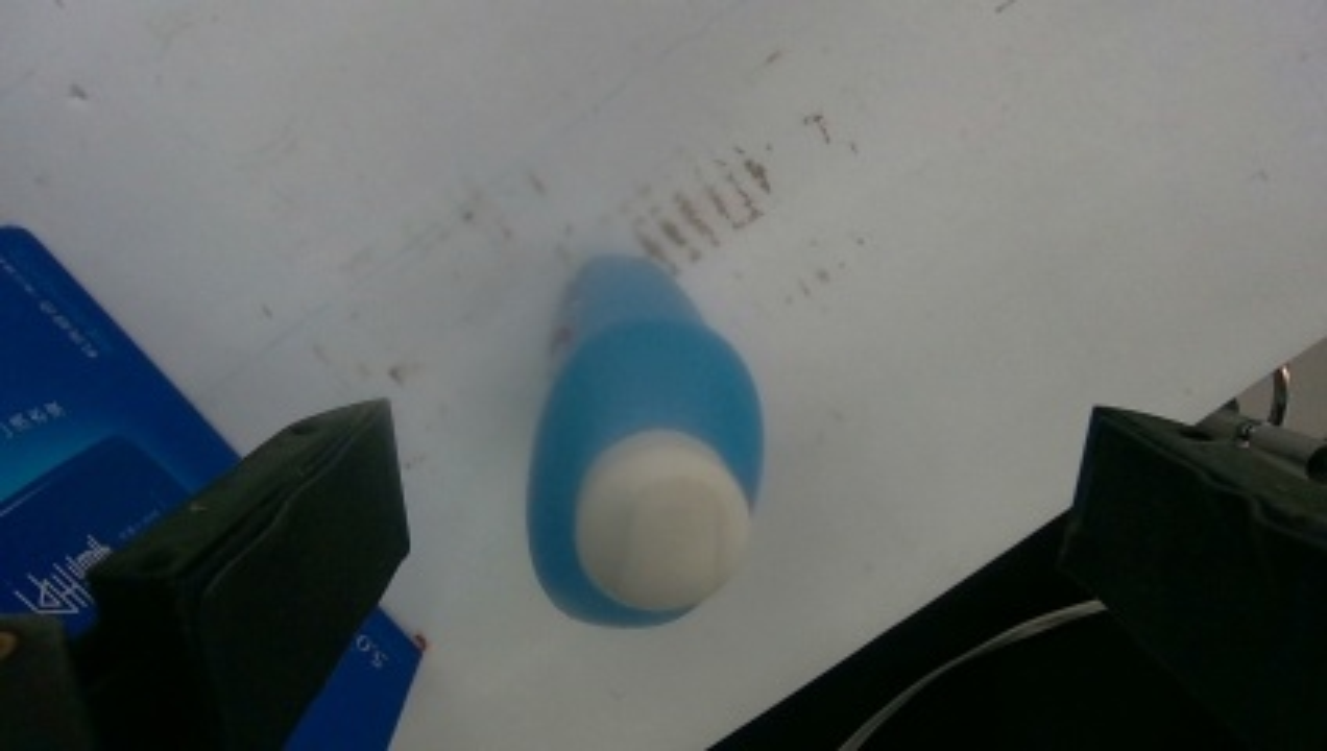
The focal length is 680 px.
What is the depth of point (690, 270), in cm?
30.2
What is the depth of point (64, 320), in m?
0.253
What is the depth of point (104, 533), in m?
0.216
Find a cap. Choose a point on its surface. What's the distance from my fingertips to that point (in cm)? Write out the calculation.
Where the fingertips would meet: at (721, 421), depth ~ 11.4 cm
Cap: at (658, 517), depth ~ 11.5 cm
Ahead = object depth - fingertip depth = 11.5 - 11.4 = 0.1 cm
Right of the fingertips ~ -1.0 cm
Down from the fingertips ~ 1.7 cm
Distance = sqrt(ahead**2 + right**2 + down**2) = sqrt(0.1**2 + (-1.0)**2 + 1.7**2) = 2.0 cm
